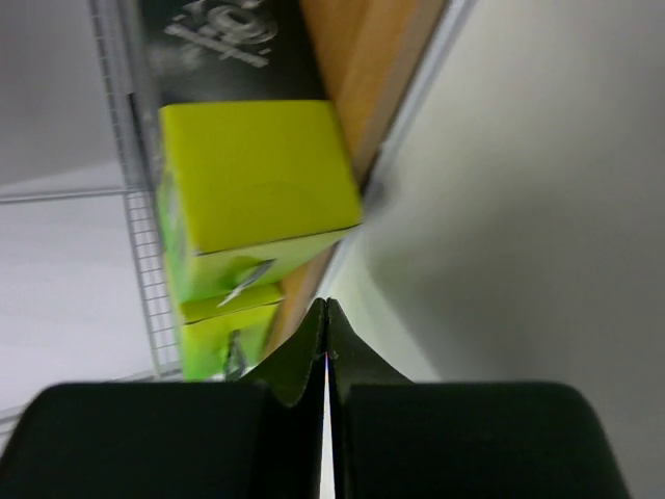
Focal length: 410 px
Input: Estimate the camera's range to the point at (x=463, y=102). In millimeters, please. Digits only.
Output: 103
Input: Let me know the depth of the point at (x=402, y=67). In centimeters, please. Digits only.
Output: 10.8
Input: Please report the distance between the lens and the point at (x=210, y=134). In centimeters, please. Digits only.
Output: 11.6
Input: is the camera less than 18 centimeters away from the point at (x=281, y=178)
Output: yes
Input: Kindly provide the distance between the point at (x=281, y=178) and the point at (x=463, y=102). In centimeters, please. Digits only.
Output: 5.4
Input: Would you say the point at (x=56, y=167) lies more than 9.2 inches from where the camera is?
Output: yes
